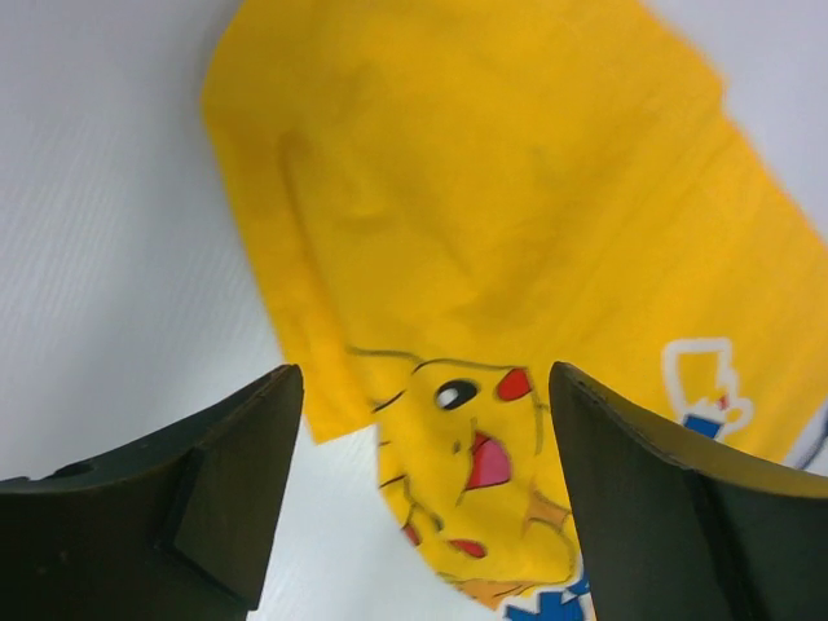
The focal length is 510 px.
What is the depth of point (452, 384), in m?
0.308
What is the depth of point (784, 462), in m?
0.451
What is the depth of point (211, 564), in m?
0.088
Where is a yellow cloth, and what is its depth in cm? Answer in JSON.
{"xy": [484, 190], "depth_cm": 28.3}
